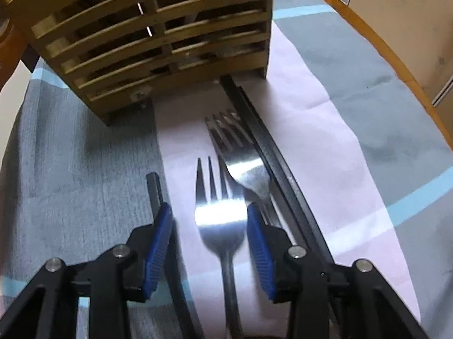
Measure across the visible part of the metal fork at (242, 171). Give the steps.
Actual span ≈ 2.0 cm
Endpoints: (232, 177), (262, 161)
Span in the image = √((262 − 232)² + (177 − 161)²) = 34 px
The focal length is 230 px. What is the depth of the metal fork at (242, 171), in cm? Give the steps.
Depth = focal length × actual span / span in the image = 230 × 2.0 / 34 = 13.5 cm
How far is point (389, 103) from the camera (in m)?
0.135
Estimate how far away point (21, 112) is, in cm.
16.9
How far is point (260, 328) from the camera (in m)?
0.092
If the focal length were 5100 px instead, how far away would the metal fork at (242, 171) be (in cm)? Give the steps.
Depth = focal length × actual span / span in the image = 5100 × 2.0 / 34 = 300.0 cm
